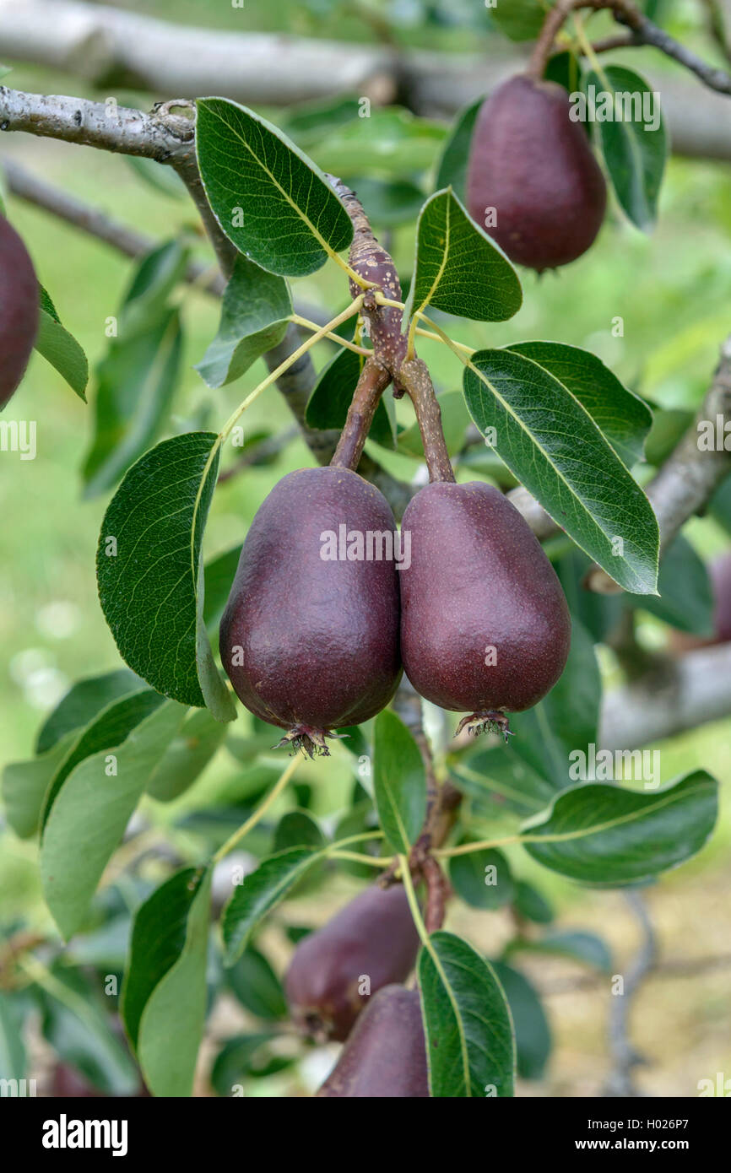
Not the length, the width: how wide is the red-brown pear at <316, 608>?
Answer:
About 1.7 in
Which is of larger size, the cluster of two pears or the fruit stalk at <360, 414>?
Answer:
The cluster of two pears
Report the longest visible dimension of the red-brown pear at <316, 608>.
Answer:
About 2.9 in
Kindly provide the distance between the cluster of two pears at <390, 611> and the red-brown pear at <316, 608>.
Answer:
About 0.9 in
